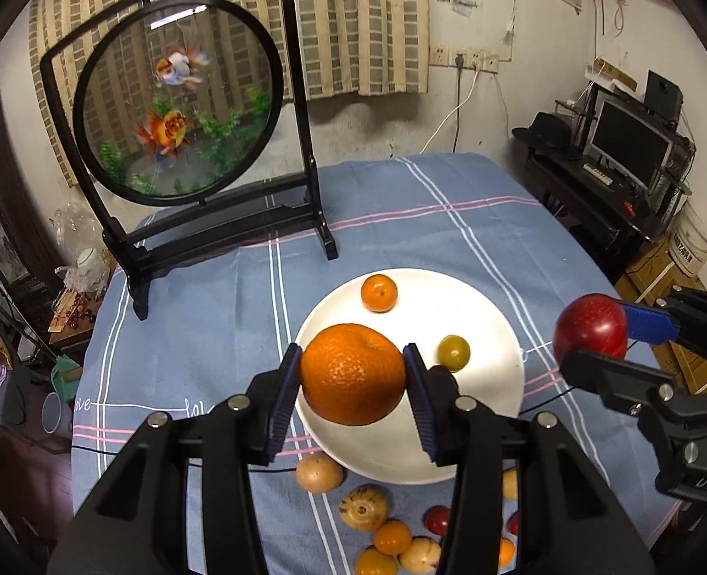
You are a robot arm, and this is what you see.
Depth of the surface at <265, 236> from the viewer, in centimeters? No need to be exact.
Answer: ~47 cm.
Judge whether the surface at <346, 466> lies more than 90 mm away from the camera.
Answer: Yep.
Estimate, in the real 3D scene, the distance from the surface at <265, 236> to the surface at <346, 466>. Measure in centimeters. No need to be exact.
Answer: ~38 cm.
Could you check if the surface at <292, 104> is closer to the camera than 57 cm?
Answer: Nope.
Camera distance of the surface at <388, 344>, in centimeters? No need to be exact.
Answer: ~11 cm.
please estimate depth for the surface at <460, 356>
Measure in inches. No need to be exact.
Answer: ~11 in.
